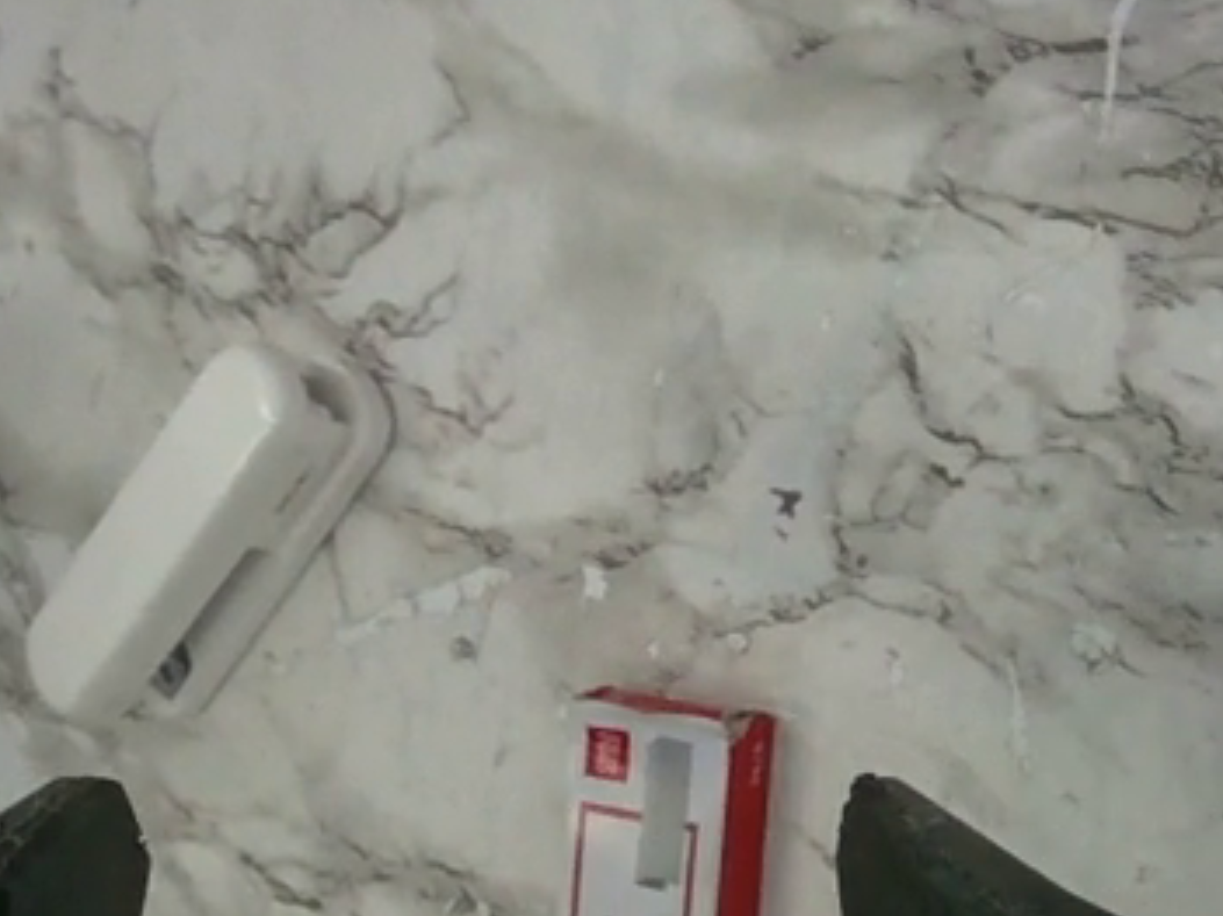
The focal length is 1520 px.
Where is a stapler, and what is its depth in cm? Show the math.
Position in the image: (210, 524)
Edge pixels: (122, 484), (289, 598)
Size in pixels = √((289 - 122)² + (598 - 484)²) = 202 px
Actual size ≈ 4.7 cm
Distance = focal length · actual size / size in pixels = 1520 · 4.7 / 202 = 35.4 cm
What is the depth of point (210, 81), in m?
0.382
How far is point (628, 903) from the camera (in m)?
0.287
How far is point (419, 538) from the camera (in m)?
0.339
